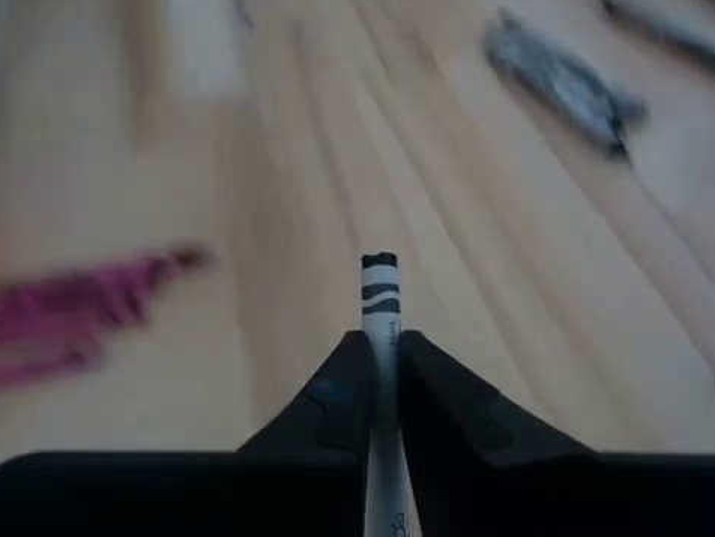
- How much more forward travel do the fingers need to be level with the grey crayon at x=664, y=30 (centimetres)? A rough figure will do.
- In the pointing direction, the distance still to close between the jaws and the grey crayon at x=664, y=30 is 16 cm.
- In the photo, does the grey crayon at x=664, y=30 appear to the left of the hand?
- No
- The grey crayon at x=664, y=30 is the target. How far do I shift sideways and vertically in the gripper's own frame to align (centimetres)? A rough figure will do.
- To center the grey crayon at x=664, y=30 on the tool axis, the gripper moves 14 cm to the right and 8 cm up.
